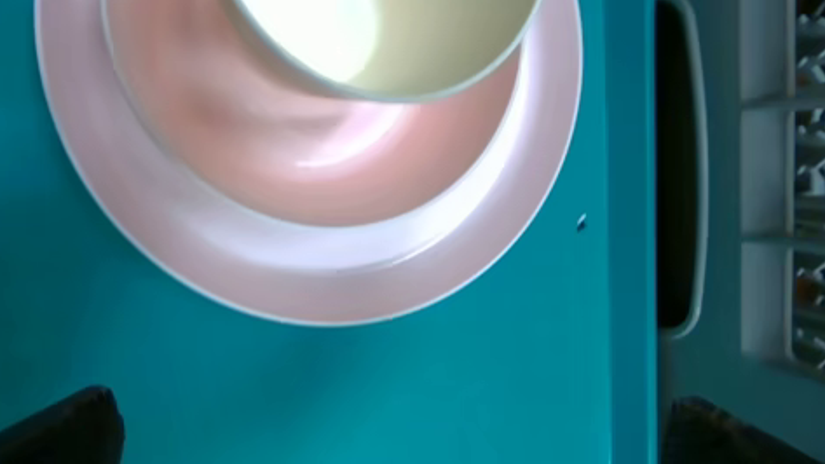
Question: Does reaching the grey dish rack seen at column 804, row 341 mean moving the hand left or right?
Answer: Right

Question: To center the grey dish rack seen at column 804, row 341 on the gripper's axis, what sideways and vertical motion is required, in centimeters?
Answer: Right: 16.4 cm / down: 6.9 cm

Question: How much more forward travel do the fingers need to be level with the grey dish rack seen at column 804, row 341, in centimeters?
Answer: 10.8 cm

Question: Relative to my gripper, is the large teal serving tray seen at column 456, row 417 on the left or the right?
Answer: Right

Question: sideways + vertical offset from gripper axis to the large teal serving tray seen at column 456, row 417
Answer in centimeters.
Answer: Right: 2.8 cm / down: 11.4 cm

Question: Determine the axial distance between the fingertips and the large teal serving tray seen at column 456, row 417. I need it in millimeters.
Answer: 112 mm

